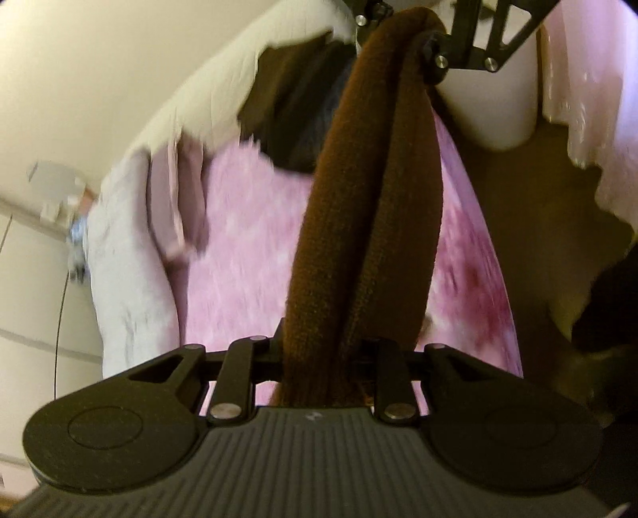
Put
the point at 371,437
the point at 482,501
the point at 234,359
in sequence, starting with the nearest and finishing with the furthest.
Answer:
the point at 482,501 < the point at 371,437 < the point at 234,359

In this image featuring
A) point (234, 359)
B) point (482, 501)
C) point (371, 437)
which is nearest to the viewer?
point (482, 501)

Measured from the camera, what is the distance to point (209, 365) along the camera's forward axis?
0.323 feet

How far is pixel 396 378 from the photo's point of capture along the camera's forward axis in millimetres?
80

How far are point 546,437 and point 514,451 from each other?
0.035ft

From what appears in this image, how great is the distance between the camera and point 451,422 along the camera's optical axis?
2.26 inches

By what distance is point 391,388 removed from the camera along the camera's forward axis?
75 millimetres

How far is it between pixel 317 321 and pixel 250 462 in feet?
0.203

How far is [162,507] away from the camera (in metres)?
0.036

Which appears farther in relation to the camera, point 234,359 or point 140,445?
point 234,359

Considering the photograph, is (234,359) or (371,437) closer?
(371,437)

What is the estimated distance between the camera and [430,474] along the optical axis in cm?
4.5

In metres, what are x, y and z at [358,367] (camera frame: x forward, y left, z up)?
(0.103, -0.018, -0.034)

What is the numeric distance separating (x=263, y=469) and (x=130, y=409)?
1.43 inches

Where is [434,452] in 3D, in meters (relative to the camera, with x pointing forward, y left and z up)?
(0.050, -0.025, -0.037)

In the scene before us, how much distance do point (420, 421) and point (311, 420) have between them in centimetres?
2.5

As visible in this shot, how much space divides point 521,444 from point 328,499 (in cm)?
4.2

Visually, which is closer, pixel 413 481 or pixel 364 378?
pixel 413 481

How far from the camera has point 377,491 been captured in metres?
0.042

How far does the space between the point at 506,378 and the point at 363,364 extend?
4.9 cm

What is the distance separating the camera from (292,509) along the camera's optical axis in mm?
39

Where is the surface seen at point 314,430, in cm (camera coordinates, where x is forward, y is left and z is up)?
(6.0, -0.1, -3.4)

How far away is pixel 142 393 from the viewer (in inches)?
2.63
